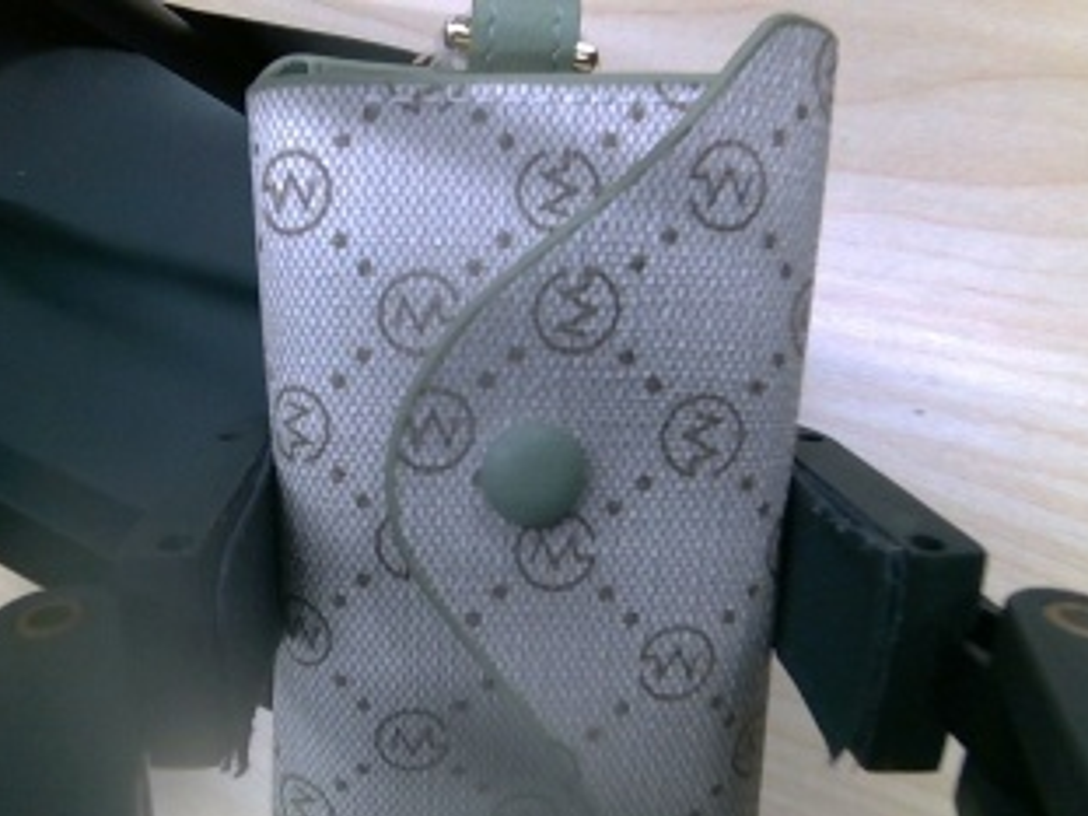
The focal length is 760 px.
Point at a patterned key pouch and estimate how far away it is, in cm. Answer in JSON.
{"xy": [540, 232], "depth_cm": 7.2}
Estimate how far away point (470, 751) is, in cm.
8.3
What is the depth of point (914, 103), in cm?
16.4
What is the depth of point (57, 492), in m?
0.23
